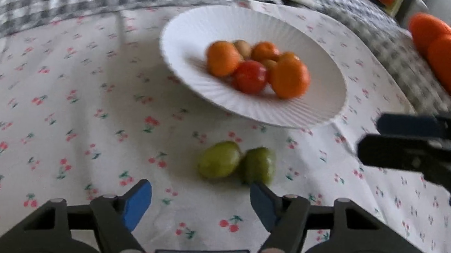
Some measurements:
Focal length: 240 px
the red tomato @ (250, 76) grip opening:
3.4 centimeters
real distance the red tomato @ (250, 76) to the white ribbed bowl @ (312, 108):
7.0 centimeters
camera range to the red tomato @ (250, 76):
23.1 centimeters
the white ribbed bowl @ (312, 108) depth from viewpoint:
22.3 centimeters
